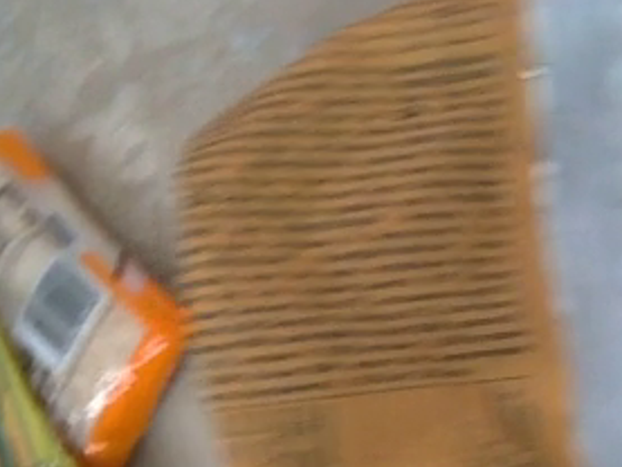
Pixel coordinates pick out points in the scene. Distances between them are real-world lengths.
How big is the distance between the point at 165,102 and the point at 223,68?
1.8 cm

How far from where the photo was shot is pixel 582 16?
0.378 feet

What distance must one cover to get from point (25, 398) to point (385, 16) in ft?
0.462

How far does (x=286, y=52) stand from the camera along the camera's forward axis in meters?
0.208

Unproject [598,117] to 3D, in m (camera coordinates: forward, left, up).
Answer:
(0.114, -0.037, 0.015)

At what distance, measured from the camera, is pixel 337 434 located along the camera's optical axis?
0.369ft

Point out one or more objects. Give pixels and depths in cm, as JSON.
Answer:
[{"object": "orange packet", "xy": [607, 333], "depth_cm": 11.1}]

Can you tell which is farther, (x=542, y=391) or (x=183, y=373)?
(x=183, y=373)

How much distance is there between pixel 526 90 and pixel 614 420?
45mm

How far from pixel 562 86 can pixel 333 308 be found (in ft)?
0.136

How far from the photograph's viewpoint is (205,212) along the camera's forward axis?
0.388ft

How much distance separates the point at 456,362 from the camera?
11.2 centimetres

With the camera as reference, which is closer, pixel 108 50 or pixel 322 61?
pixel 322 61

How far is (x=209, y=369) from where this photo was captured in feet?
0.376

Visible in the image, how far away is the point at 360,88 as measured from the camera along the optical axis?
4.71 inches

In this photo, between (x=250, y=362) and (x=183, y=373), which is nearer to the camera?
(x=250, y=362)

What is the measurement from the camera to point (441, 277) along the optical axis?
114 mm

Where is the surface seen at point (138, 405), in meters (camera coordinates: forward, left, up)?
(0.214, 0.041, -0.041)
